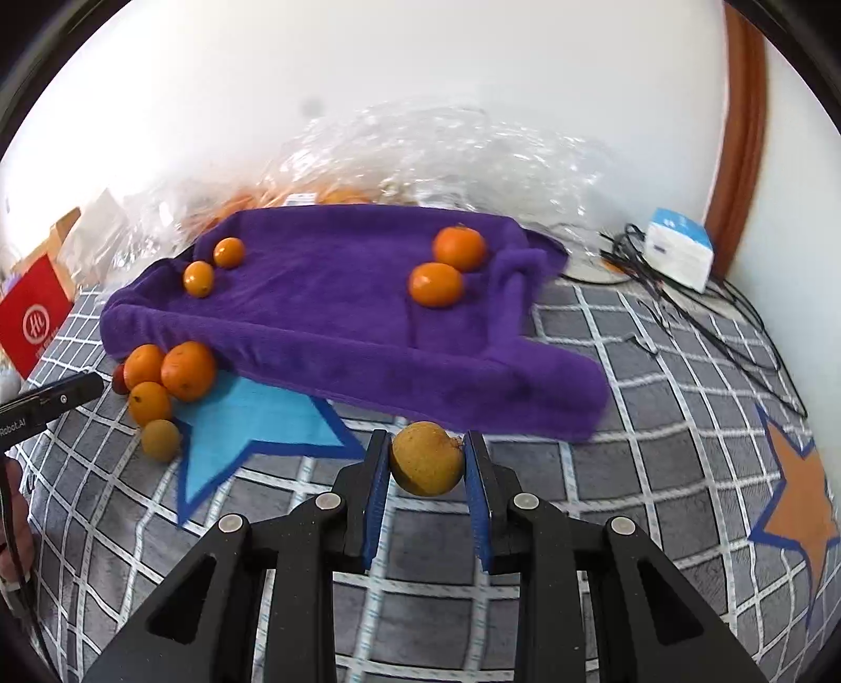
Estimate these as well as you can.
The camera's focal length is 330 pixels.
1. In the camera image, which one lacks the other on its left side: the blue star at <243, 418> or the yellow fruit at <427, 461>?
The blue star
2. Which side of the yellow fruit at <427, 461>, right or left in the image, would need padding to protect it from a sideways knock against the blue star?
Left
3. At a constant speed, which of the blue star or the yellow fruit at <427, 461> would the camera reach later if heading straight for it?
The blue star
